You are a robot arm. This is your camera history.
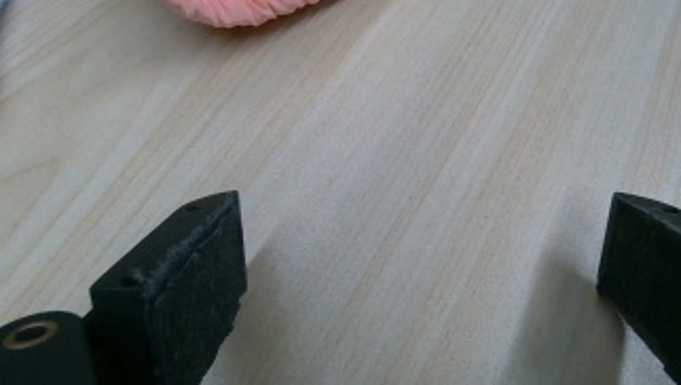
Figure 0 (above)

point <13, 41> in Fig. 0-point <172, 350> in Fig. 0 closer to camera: point <172, 350> in Fig. 0
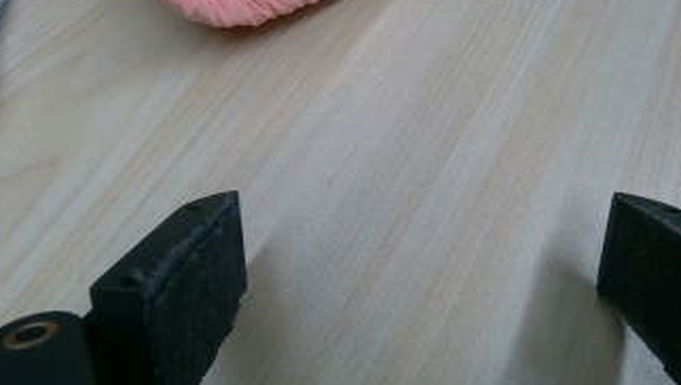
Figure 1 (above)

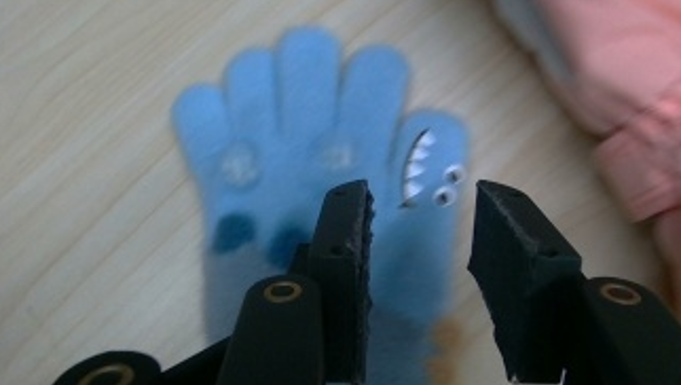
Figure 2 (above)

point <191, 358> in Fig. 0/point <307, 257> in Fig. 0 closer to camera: point <191, 358> in Fig. 0
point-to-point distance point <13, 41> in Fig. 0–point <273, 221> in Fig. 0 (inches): 4.1
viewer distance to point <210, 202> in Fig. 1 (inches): 3.3
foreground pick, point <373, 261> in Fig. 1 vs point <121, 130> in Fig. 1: point <373, 261> in Fig. 1
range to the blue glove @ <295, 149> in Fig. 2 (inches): 5.7
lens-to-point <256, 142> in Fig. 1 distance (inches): 4.8
